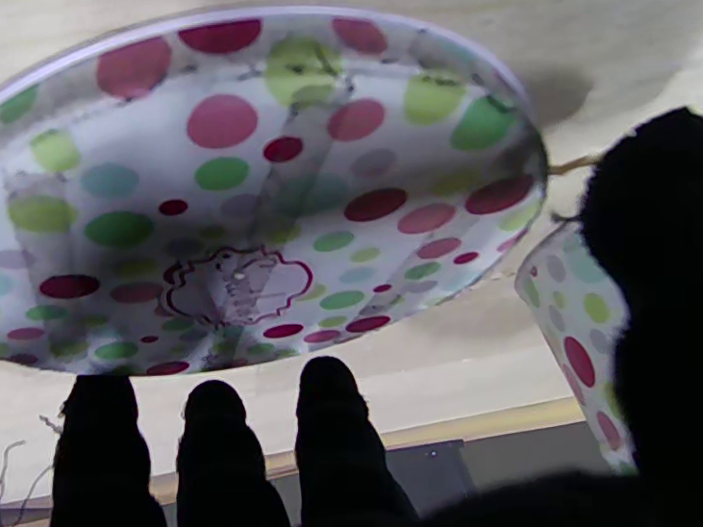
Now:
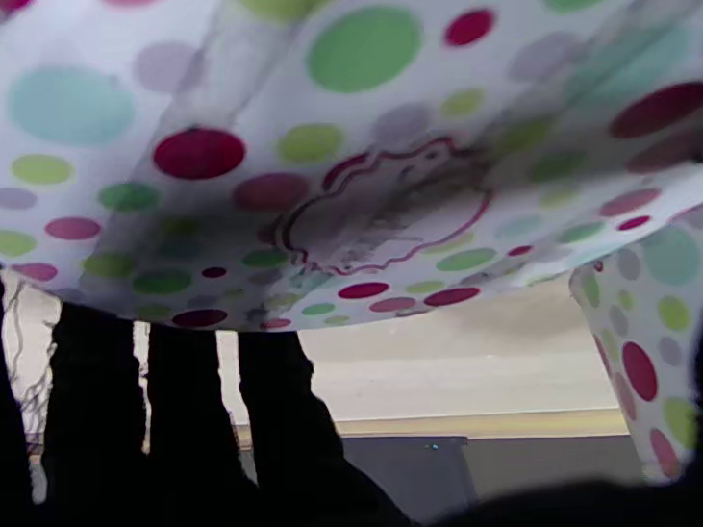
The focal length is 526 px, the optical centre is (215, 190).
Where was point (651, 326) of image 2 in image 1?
[581, 321]
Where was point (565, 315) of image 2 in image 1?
[518, 316]
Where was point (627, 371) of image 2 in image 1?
[571, 362]
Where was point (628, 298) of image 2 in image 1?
[560, 298]
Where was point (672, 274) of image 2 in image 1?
[587, 274]
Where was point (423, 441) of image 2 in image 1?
[422, 449]
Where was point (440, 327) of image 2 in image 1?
[414, 339]
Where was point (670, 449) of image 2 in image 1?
[614, 427]
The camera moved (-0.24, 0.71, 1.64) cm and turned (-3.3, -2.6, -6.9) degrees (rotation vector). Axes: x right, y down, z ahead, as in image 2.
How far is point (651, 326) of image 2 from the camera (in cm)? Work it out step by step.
Same point in image 1: (581, 321)
Lens distortion: small
Without the rotation = (581, 321) rotated by (3.3, 2.6, 6.9) degrees = (594, 338)
Shift in x = 594 − 651 = -57 px
Pixels from centre = 594 − 215 = 379 px
Depth = (focal length × move right − pixels from centre × move ahead) / shift = (526 × (-0.24) − 379 × 1.64) / (-57) = (-126.24 − 621.56) / (-57) = -747.8 / (-57) = 13.1 cm
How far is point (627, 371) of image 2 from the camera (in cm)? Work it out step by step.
Same point in image 1: (571, 362)
Lens distortion: small
Without the rotation = (571, 362) rotated by (3.3, 2.6, 6.9) degrees = (577, 377)
Shift in x = 577 − 627 = -50 px
Pixels from centre = 577 − 215 = 362 px
Depth = (focal length × move right − pixels from centre × move ahead) / shift = (526 × (-0.24) − 362 × 1.64) / (-50) = (-126.24 − 593.68) / (-50) = -719.92 / (-50) = 14.4 cm
